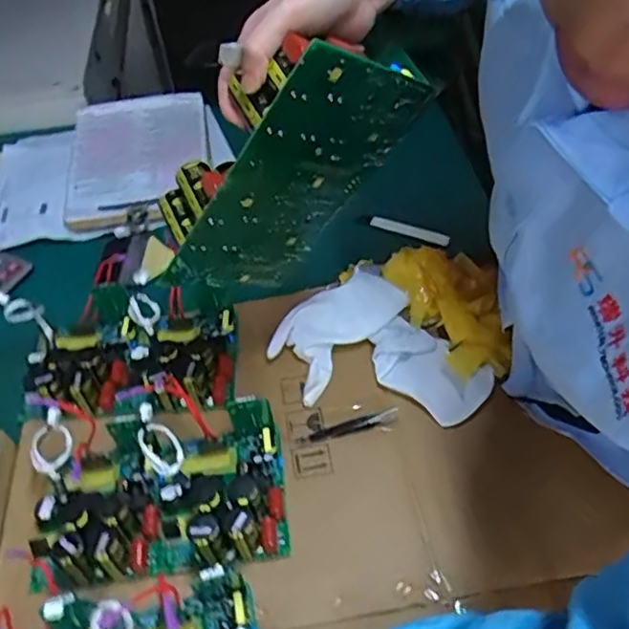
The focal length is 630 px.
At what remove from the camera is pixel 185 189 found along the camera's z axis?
0.498 metres

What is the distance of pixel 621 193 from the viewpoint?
22.6 cm

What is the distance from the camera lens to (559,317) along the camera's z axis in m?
0.320

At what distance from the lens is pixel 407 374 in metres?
0.706

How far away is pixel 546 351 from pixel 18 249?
0.806m

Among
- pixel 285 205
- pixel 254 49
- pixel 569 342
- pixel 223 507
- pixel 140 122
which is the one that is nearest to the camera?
pixel 569 342

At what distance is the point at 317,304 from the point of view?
744 millimetres

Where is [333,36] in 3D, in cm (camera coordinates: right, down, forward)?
(1.3, -19.4, 44.2)

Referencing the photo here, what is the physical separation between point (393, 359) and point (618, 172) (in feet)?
1.630

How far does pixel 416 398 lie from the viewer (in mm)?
689

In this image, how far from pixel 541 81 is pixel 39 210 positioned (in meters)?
0.848

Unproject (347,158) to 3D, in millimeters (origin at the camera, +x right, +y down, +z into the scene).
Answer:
(26, -125, 507)

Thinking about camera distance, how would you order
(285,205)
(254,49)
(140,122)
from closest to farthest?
1. (254,49)
2. (285,205)
3. (140,122)

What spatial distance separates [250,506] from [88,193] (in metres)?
0.606

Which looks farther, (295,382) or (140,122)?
(140,122)

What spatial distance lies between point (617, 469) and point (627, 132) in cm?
38.9

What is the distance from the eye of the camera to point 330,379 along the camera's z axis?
0.715 m

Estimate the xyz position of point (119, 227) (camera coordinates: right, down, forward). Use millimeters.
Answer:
(-283, -127, 921)

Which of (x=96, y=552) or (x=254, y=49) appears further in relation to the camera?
(x=96, y=552)

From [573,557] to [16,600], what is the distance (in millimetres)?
530

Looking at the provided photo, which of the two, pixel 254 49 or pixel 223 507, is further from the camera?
pixel 223 507

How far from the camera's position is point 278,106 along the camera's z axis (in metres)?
0.427

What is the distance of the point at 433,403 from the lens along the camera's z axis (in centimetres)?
68.0
